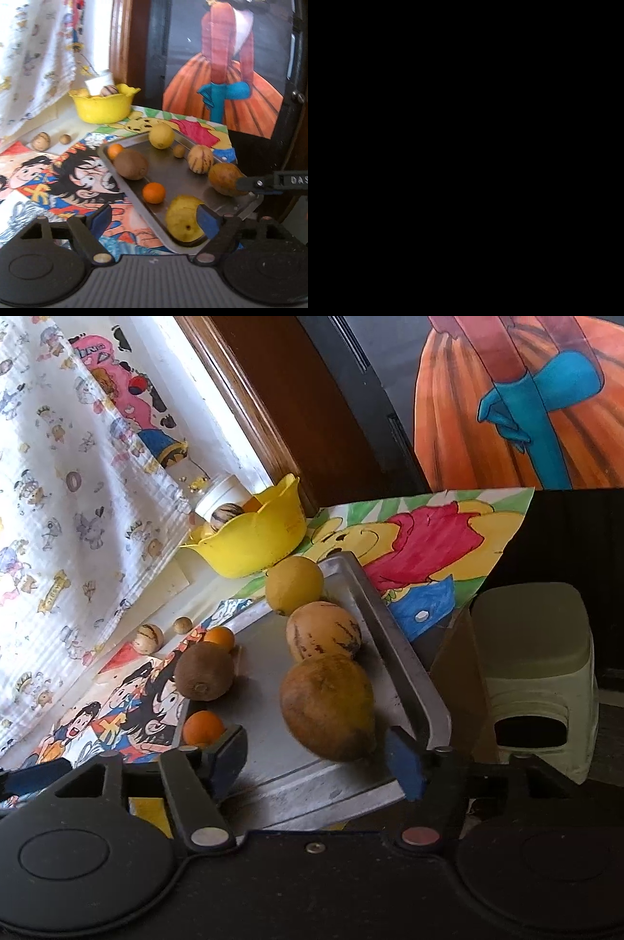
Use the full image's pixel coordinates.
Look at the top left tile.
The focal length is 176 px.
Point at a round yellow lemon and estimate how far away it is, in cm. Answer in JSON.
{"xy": [161, 135], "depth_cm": 36.8}
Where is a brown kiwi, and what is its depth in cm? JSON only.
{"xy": [131, 164], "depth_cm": 27.9}
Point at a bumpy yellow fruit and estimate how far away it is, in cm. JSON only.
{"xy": [182, 218], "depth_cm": 18.5}
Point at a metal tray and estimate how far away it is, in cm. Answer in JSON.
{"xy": [176, 175], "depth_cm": 32.3}
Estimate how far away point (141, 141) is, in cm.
42.1
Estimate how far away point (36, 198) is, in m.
0.235
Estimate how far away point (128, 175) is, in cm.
28.2
